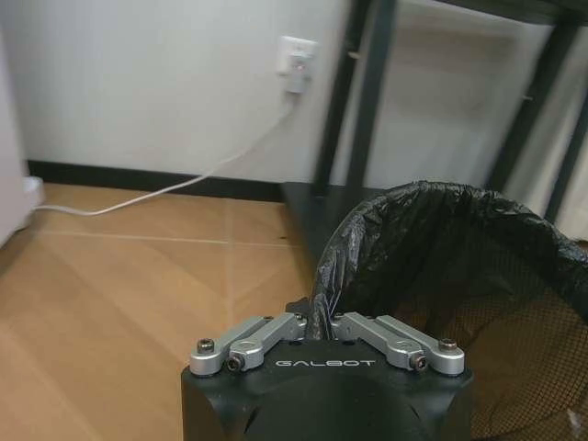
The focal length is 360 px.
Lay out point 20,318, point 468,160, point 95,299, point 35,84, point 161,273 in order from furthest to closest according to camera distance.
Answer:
point 468,160 → point 35,84 → point 161,273 → point 95,299 → point 20,318

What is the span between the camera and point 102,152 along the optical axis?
2.968 ft

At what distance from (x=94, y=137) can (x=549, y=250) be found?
956mm

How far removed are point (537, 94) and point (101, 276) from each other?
107.5cm

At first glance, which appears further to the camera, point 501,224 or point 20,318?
point 20,318

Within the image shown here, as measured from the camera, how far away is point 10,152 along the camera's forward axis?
2.015ft

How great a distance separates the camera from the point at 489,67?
96.3cm

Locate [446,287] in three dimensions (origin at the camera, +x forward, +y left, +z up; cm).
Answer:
(26.9, -11.2, -4.5)

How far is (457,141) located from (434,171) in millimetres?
104

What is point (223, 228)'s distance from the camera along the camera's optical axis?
884 mm

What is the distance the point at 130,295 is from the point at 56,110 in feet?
1.715

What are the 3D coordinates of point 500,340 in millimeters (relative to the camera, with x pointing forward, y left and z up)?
(251, -143, -80)

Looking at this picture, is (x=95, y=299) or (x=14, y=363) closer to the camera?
(x=14, y=363)

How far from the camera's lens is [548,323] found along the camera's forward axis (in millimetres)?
237

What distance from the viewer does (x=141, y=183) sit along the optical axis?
3.098ft

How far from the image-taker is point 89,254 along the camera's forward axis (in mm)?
704

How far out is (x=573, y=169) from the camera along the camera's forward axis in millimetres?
819
